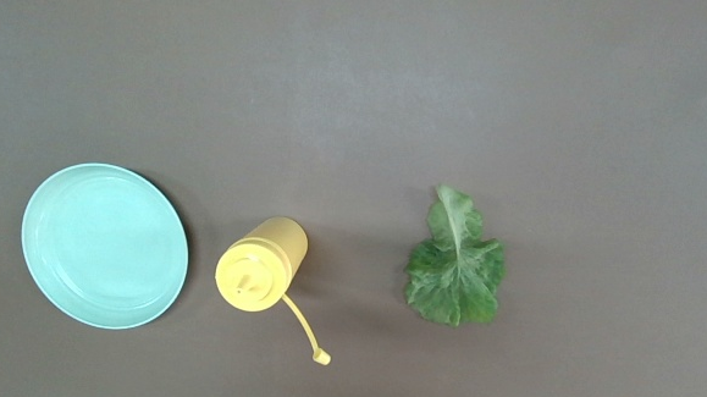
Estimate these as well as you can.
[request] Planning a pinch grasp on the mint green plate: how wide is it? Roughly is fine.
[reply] About 8 inches
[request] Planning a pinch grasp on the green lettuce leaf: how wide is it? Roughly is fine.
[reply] About 4 inches
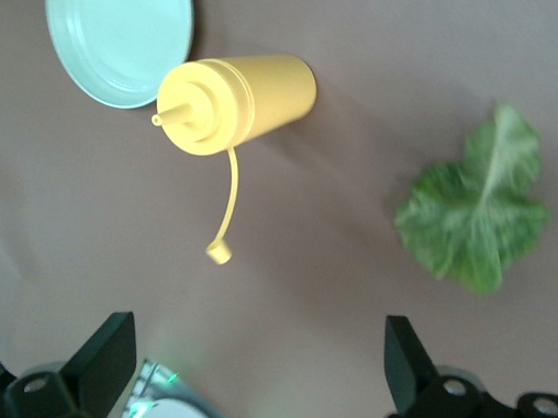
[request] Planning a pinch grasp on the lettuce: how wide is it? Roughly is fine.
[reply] About 6 inches
